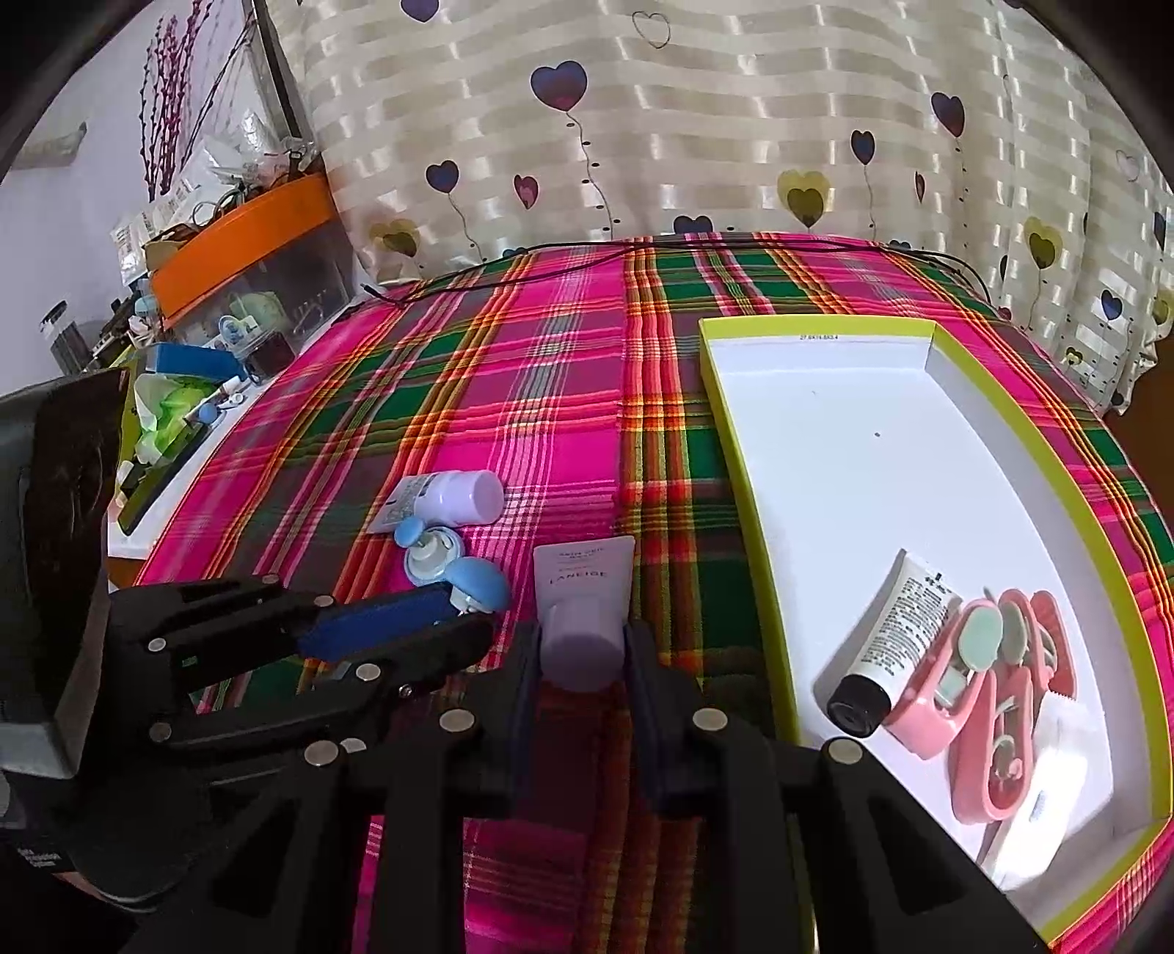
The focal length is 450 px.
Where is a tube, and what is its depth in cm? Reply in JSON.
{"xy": [580, 581], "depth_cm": 13.2}
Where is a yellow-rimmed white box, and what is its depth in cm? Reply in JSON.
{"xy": [870, 439], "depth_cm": 17.7}
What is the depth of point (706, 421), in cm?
20.9
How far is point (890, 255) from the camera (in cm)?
34.8
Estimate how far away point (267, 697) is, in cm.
15.3
